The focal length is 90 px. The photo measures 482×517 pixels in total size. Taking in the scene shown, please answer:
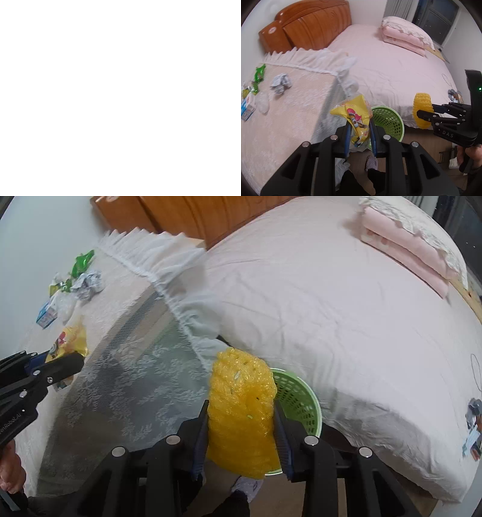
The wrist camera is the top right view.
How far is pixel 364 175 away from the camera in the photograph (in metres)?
0.732

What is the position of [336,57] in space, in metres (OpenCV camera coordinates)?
(-0.073, -0.127, 0.262)

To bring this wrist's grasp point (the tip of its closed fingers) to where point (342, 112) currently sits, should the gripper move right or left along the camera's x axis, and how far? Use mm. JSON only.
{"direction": "left", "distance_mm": 20}

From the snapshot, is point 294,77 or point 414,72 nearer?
point 294,77

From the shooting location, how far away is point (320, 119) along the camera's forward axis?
19.0cm

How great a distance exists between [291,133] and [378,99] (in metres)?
0.529

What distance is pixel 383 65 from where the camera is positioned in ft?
2.477

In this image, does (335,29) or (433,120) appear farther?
(335,29)

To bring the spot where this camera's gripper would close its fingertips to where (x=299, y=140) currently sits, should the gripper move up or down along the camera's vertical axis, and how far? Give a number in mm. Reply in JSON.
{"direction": "down", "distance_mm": 55}

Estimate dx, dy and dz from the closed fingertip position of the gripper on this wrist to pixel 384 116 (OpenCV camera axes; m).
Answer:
(0.174, 0.094, 0.484)

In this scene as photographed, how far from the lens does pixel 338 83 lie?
256 millimetres

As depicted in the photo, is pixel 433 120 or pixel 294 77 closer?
pixel 433 120

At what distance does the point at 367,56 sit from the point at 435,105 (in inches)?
29.72

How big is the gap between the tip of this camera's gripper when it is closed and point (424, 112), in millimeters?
131

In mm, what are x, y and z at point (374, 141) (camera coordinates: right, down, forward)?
(13, 39, 78)

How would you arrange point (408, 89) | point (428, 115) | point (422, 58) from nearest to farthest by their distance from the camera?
point (428, 115) → point (408, 89) → point (422, 58)

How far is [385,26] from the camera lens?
0.820 meters

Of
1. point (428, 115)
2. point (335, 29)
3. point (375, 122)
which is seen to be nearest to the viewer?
point (428, 115)

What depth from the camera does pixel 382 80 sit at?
662 mm

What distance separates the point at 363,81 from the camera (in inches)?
25.13

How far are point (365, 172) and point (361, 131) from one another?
3.244ft

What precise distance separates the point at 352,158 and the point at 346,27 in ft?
5.769

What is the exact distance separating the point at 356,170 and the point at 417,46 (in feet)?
5.435

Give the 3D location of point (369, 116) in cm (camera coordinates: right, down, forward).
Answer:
(1.3, 2.4, 11.9)

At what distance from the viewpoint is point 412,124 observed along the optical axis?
2.335 feet

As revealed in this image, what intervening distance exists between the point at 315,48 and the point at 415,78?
915mm

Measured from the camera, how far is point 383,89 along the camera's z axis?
2.046 feet
